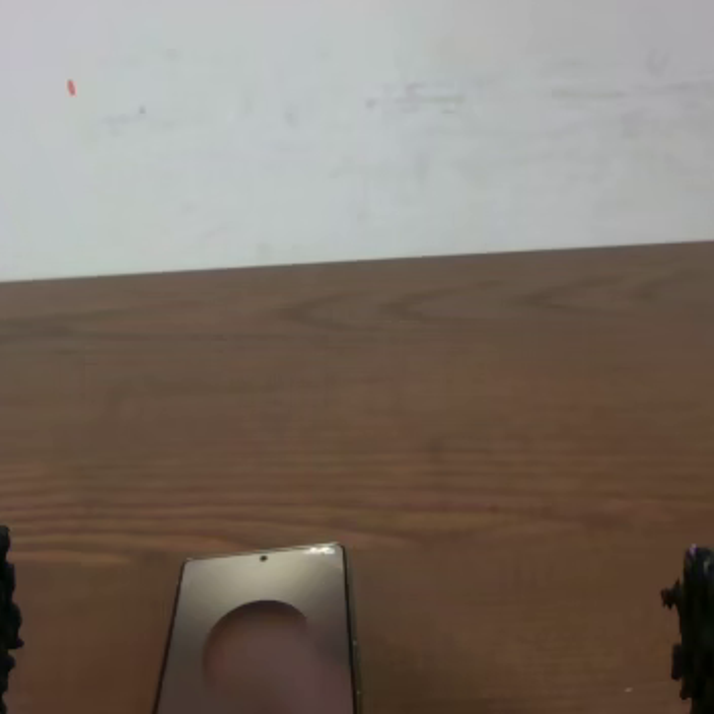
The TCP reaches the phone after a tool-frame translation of 0.04 m to the left, 0.16 m down and 0.12 m forward.
